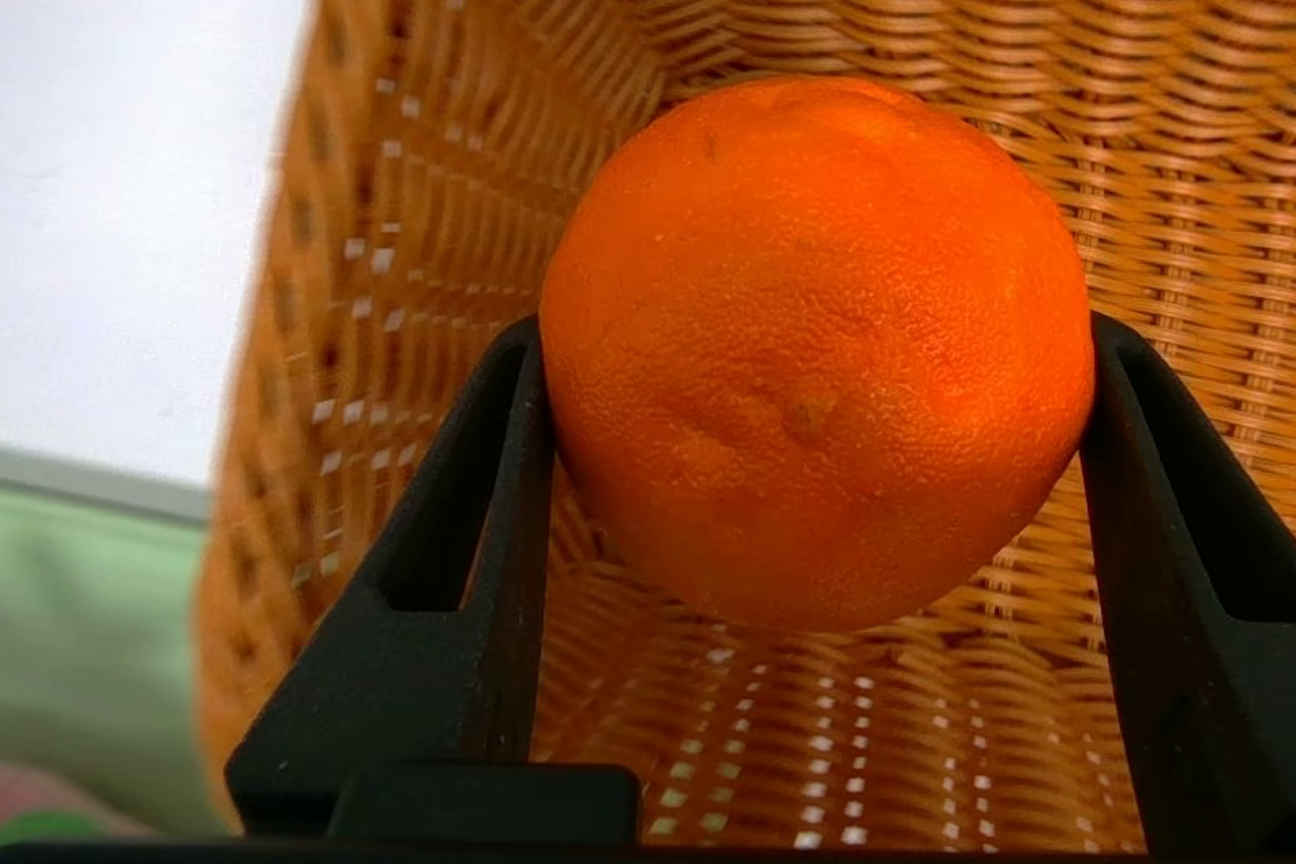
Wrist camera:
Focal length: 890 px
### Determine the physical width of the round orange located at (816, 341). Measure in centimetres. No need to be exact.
6

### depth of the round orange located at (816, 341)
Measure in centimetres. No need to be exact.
9

